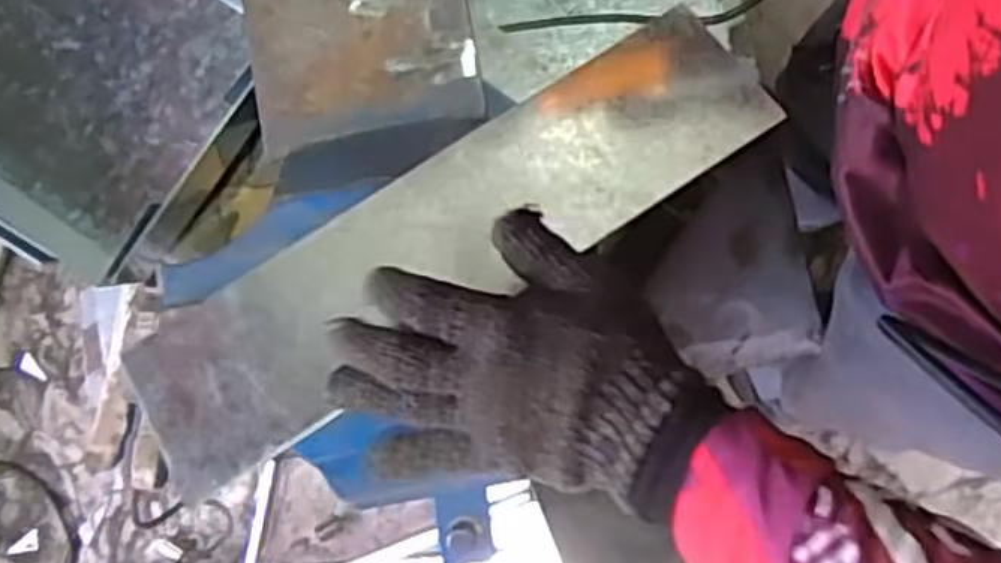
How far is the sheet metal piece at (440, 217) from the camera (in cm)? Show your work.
Opposite edges: (151, 426), (745, 58)
Real size ≈ 39.6 cm
Apparent size = sqrt((745 - 151)^2 + (426 - 58)^2) = 699 px
Focal length ≈ 950 px
Depth = focal length * real size / apparent size = 950 * 39.6 / 699 = 53.8 cm
